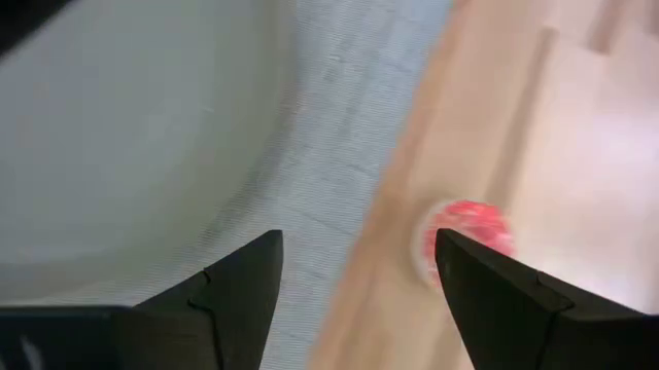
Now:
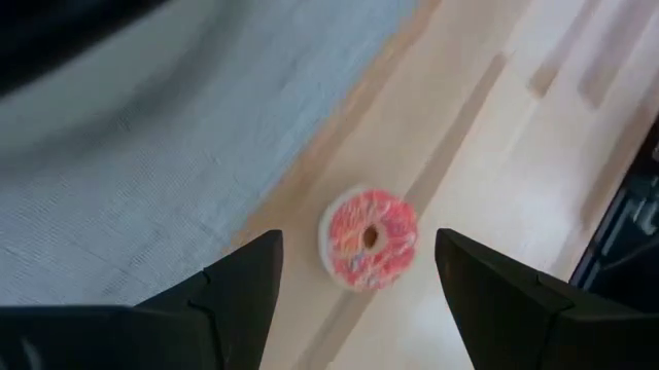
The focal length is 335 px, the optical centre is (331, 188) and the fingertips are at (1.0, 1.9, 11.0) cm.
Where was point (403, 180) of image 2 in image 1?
[478, 182]
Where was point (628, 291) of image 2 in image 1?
out of view
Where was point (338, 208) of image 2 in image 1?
[423, 228]
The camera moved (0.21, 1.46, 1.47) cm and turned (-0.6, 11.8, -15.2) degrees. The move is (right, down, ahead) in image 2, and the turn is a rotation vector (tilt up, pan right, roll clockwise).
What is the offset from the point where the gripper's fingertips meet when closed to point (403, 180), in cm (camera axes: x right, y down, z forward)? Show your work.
In image 1: (478, 182)
Lens distortion: small
Corrected for the turn = (478, 182) rotated by (0.6, -11.8, 15.2) degrees = (399, 207)
Parallax in y = 207 - 180 = 27 px
Pixels from centre = 207 - 188 = 19 px
Depth = (focal length × move down - pixels from centre × move ahead) / parallax = (335 × 1.46 - 19 × 1.47) / 27 = (489.1 - 27.93) / 27 = 461.17 / 27 = 17.1 cm
Right of the camera = (x - centre x) × depth / focal length = (403 - 331) × 17.1 / 335 = 3.7 cm
Down from the camera = (y - centre y) × depth / focal length = (180 - 188) × 17.1 / 335 = -0.4 cm
Offset = (right, down, depth) - fingertips = (3.7, -0.4, 17.1) - (1.0, 1.9, 11.0) = (2.7, -2.3, 6.1) cm
Between the fingers? no
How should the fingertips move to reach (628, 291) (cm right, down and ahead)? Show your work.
In image 1: out of view, so can't triangulate
Estimated depth ≈ 23.4 cm
Right of the camera ≈ 21.0 cm
Down from the camera ≈ 7.3 cm
Offset = (right, down, depth) - fingertips = (21.0, 7.3, 23.4) - (1.0, 1.9, 11.0) = (20.0, 5.4, 12.4) cm
Between the fingers? no
